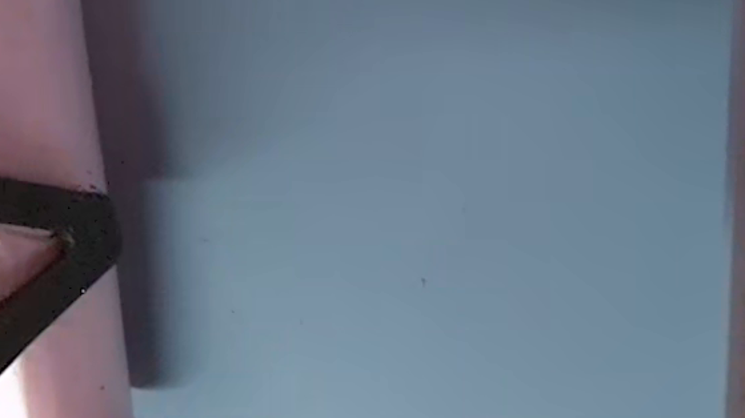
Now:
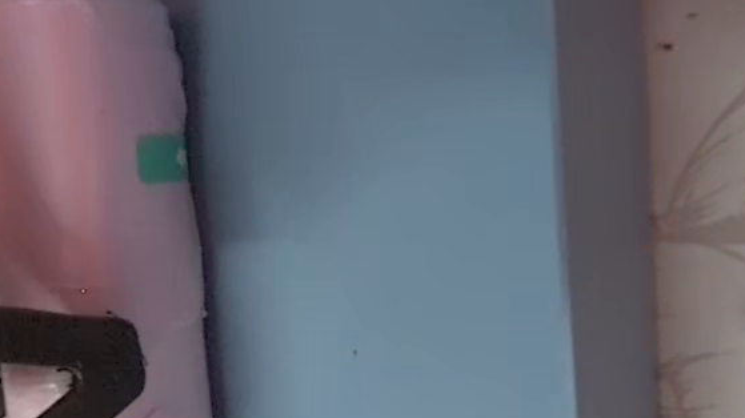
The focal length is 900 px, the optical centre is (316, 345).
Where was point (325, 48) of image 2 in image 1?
out of view
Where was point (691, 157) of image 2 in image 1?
out of view
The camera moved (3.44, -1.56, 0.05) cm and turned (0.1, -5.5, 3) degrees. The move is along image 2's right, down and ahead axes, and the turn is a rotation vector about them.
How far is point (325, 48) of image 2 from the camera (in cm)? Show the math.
In image 1: out of view, so can't triangulate
Depth ≈ 18.9 cm
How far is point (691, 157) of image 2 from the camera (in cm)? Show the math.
In image 1: out of view, so can't triangulate
Depth ≈ 14.4 cm
